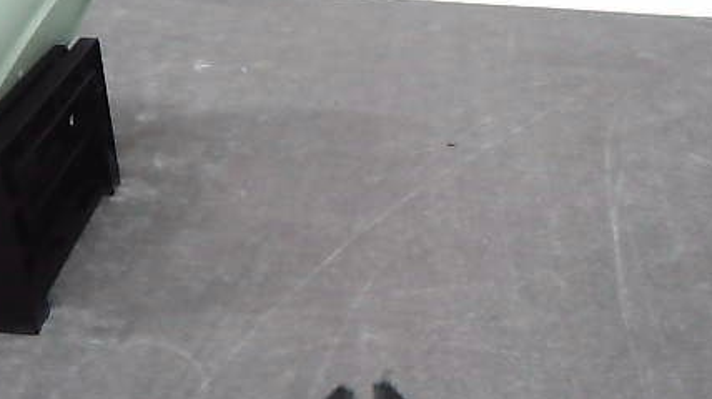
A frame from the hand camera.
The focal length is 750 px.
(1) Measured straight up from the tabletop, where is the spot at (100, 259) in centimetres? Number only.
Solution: 0.0
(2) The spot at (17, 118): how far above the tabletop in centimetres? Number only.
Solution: 8.2
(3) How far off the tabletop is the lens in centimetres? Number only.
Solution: 20.6
